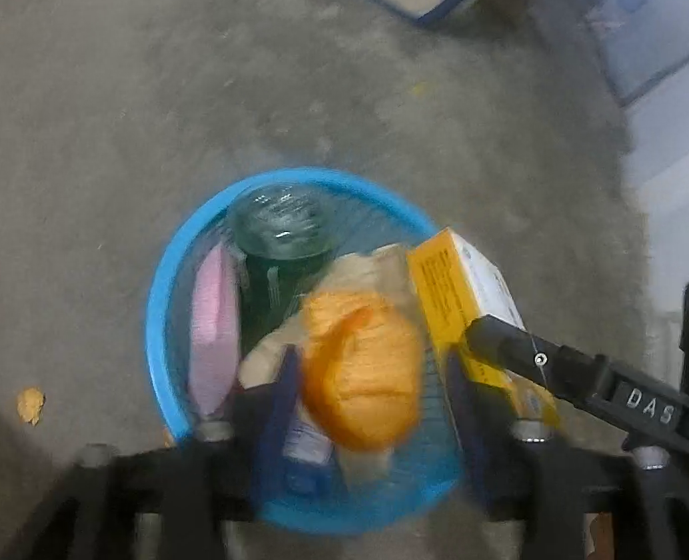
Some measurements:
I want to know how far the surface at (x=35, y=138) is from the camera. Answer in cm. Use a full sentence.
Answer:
The distance between the lens and the surface at (x=35, y=138) is 39.3 centimetres.
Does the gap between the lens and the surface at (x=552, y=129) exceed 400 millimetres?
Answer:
yep
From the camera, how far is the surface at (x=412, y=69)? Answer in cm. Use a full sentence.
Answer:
The surface at (x=412, y=69) has a depth from the camera of 80.2 centimetres.
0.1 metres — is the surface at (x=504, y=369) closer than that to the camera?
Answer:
nope
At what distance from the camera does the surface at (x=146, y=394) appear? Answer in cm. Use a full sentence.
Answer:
Seen from the camera, the surface at (x=146, y=394) lies at a depth of 37.6 centimetres.
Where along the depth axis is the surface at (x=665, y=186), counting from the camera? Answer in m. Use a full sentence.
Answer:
The surface at (x=665, y=186) appears at a camera distance of 1.138 metres.
